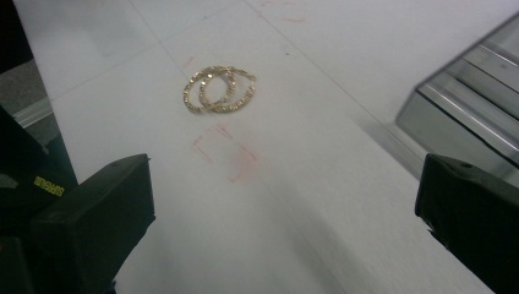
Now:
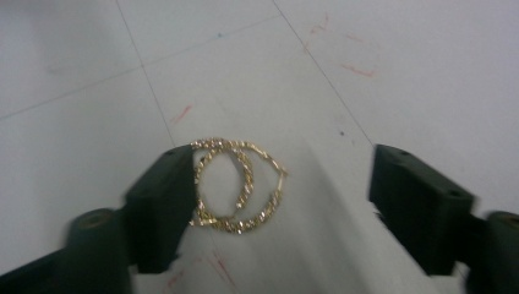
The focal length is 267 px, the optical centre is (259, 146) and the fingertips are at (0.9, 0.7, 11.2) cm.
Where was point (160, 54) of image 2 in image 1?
[170, 34]
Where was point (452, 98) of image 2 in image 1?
[354, 23]
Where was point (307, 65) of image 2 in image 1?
[262, 23]
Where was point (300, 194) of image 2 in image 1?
[265, 87]
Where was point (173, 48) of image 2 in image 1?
[177, 29]
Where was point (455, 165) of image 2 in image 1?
[359, 57]
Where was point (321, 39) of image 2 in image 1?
[269, 8]
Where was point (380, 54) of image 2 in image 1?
[307, 9]
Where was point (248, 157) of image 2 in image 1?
[231, 75]
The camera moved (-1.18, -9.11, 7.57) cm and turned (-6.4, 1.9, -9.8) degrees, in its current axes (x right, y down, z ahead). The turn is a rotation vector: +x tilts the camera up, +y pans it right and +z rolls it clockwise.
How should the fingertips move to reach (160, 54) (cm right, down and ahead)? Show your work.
In image 1: (170, 34)
Lens distortion: small
With the camera's turn undone = (170, 34) rotated by (6.4, -1.9, 9.8) degrees = (179, -20)
Parallax in y = -20 - 54 = -74 px
Pixels from centre = -20 - 146 = -166 px
Depth = (focal length * move down - pixels from centre * move ahead) / parallax = (267 * (-9.11) - (-166) * 7.57) / (-74) = (-2432.37 - (-1256.62)) / (-74) = -1175.75 / (-74) = 15.9 cm
Right of the camera = (x - centre x) * depth / focal length = (160 - 259) * 15.9 / 267 = -5.9 cm
Down from the camera = (y - centre y) * depth / focal length = (54 - 146) * 15.9 / 267 = -5.5 cm
Offset = (right, down, depth) - fingertips = (-5.9, -5.5, 15.9) - (0.9, 0.7, 11.2) = (-6.8, -6.2, 4.7) cm
Between the fingers? no
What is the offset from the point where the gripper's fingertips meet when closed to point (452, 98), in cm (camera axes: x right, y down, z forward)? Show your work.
In image 1: (354, 23)
Lens distortion: small
With the camera's turn undone = (354, 23) rotated by (6.4, -1.9, 9.8) degrees = (372, 5)
Parallax in y = 5 - 98 = -93 px
Pixels from centre = 5 - 146 = -141 px
Depth = (focal length * move down - pixels from centre * move ahead) / parallax = (267 * (-9.11) - (-141) * 7.57) / (-93) = (-2432.37 - (-1067.37)) / (-93) = -1365 / (-93) = 14.7 cm
Right of the camera ≈ 10.8 cm
Down from the camera ≈ -2.7 cm
Offset = (right, down, depth) - fingertips = (10.8, -2.7, 14.7) - (0.9, 0.7, 11.2) = (9.9, -3.4, 3.5) cm
Between the fingers? no
